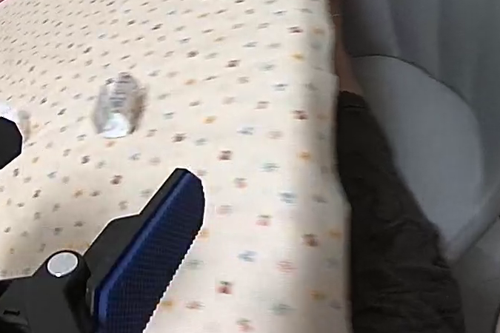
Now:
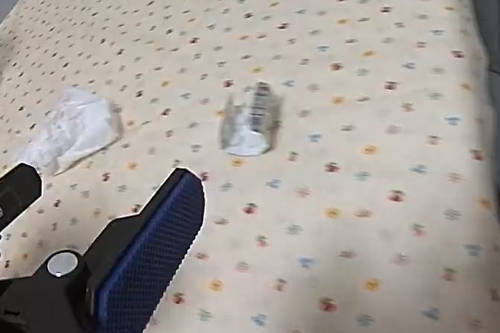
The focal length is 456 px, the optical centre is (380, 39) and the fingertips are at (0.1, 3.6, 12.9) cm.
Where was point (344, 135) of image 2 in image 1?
[192, 110]
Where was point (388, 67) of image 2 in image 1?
[234, 48]
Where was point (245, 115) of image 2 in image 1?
[109, 100]
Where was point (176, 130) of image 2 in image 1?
[68, 125]
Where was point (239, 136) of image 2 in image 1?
[111, 122]
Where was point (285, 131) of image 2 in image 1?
[147, 113]
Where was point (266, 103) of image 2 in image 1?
[128, 89]
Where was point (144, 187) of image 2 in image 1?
[44, 176]
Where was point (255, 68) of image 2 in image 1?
[130, 65]
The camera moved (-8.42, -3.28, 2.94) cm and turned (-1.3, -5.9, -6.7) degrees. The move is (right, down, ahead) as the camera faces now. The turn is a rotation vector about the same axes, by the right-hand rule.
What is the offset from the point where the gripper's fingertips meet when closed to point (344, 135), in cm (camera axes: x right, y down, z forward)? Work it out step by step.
Same point in image 1: (192, 110)
Lens distortion: too large to triangulate
Depth ≈ 28.9 cm
Right of the camera = (x − centre x) × depth ÷ focal length = (344 − 380) × 28.9 ÷ 456 = -2.3 cm
Down from the camera = (y − centre y) × depth ÷ focal length = (135 − 39) × 28.9 ÷ 456 = 6.1 cm
From the fingertips = (right, down, depth) − fingertips = (-2.3, 6.1, 28.9) − (0.1, 3.6, 12.9) = (-2.4, 2.5, 16.0) cm
If I closed now, would that point be between the fingertips? no
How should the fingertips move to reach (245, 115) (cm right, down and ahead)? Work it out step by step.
Same point in image 1: (109, 100)
Lens distortion: too large to triangulate
Depth ≈ 31.3 cm
Right of the camera ≈ -9.6 cm
Down from the camera ≈ 5.4 cm
From the fingertips = (right, down, depth) − fingertips = (-9.6, 5.4, 31.3) − (0.1, 3.6, 12.9) = (-9.7, 1.8, 18.4) cm
If I closed now, would that point be between the fingertips? no
